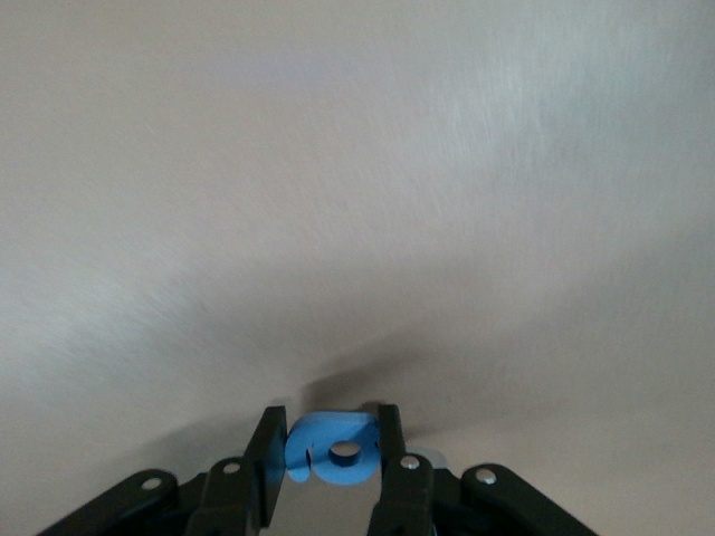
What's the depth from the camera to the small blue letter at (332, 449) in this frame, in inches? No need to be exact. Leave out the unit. 6
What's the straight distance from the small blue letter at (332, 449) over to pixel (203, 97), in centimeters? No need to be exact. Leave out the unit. 14
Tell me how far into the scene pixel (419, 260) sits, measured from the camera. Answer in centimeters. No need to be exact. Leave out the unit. 16
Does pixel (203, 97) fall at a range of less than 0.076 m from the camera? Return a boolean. false
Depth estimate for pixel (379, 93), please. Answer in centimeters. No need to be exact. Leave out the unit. 16
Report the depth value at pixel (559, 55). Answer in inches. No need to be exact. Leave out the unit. 6
